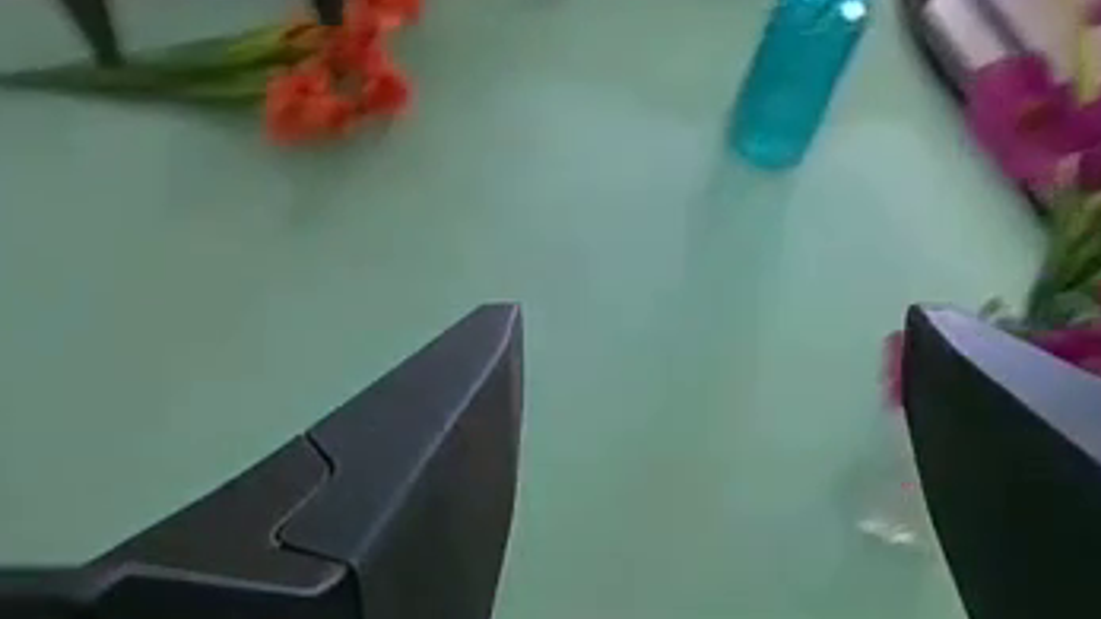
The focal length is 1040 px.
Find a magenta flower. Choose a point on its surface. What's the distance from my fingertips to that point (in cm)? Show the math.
Where the fingertips would meet: pixel (743, 356), depth ≈ 10.9 cm
Magenta flower: pixel (1023, 115), depth ≈ 28.6 cm
Ahead = object depth − fingertip depth = 28.6 − 10.9 = 17.7 cm
Right of the fingertips ≈ 9.5 cm
Down from the fingertips ≈ -3.6 cm
Distance = √(ahead² + right² + down²) = √(17.7² + 9.5² + (-3.6)²) = 20.4 cm
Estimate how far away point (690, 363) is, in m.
0.538
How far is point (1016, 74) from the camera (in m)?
0.289
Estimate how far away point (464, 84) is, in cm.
64.0
